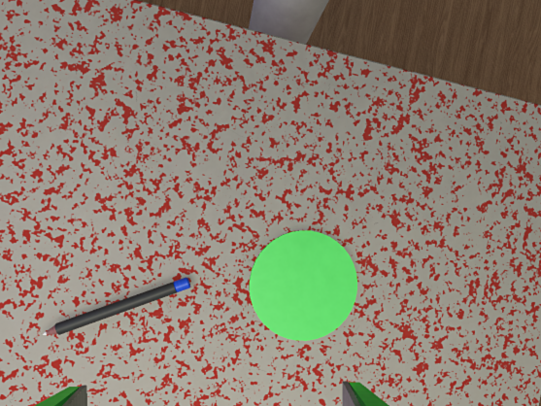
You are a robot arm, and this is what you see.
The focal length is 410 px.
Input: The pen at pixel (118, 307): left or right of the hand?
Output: Easy: left.
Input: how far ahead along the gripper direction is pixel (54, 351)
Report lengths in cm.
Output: That'd be 21.3 centimeters.
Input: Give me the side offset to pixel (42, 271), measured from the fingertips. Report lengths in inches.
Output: That's 6.8 inches to the left.
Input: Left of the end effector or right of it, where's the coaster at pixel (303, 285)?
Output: Right, judging by the image.
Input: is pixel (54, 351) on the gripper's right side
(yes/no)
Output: no
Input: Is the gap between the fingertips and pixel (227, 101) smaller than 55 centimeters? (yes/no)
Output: yes
